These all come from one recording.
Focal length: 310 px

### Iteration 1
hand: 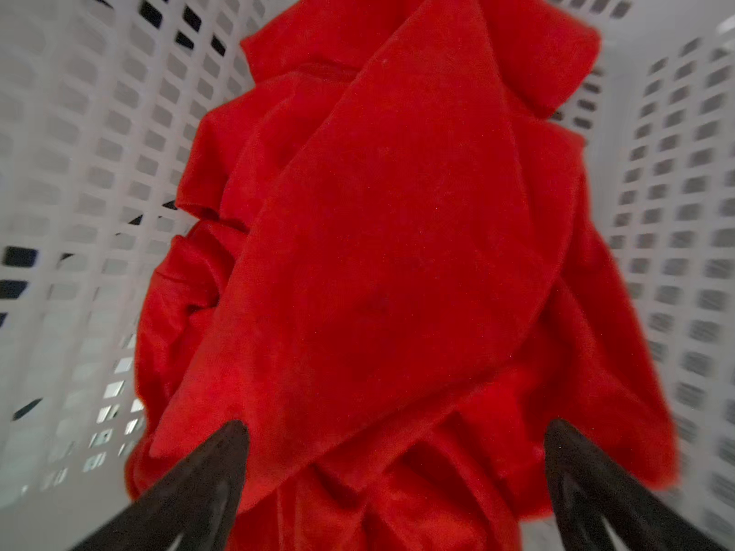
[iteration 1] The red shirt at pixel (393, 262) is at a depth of 4 inches.

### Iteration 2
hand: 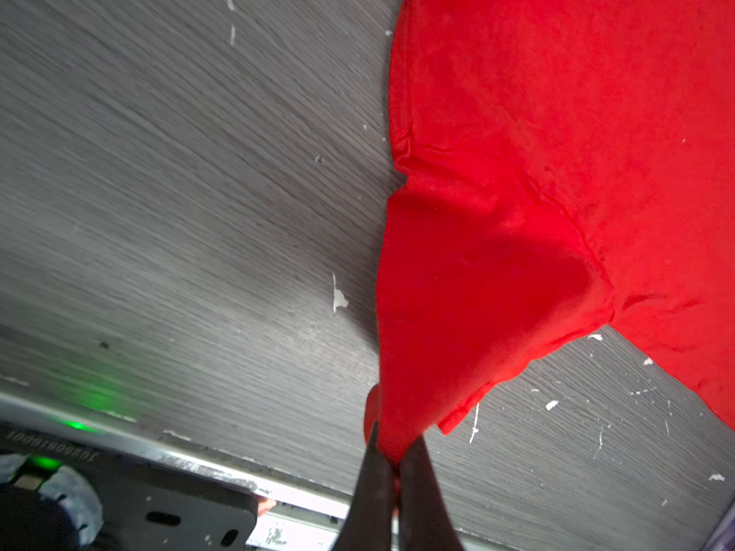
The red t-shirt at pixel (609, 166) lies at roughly 8 inches from the camera.

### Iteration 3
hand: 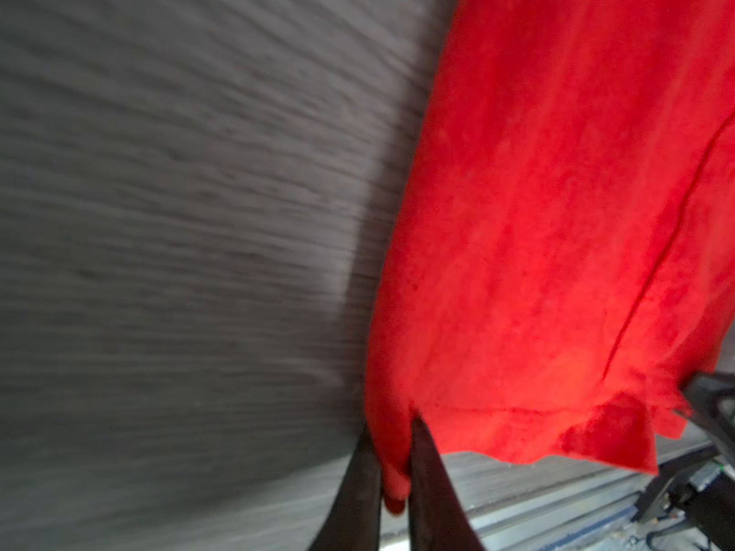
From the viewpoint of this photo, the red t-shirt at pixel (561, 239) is 3 inches away.
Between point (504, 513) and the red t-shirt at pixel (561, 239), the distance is 6 inches.
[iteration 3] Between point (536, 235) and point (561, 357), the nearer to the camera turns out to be point (536, 235).
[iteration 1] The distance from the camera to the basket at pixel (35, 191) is 4 inches.
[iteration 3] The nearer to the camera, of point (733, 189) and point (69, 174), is point (69, 174).
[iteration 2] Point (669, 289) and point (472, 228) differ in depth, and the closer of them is point (472, 228).
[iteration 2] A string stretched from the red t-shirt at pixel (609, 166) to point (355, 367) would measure 8 inches.
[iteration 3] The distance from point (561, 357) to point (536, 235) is 2 inches.
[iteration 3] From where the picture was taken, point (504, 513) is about 6 inches away.
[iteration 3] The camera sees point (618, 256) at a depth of 4 inches.
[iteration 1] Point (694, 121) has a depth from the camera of 4 inches.
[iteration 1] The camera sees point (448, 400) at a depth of 4 inches.
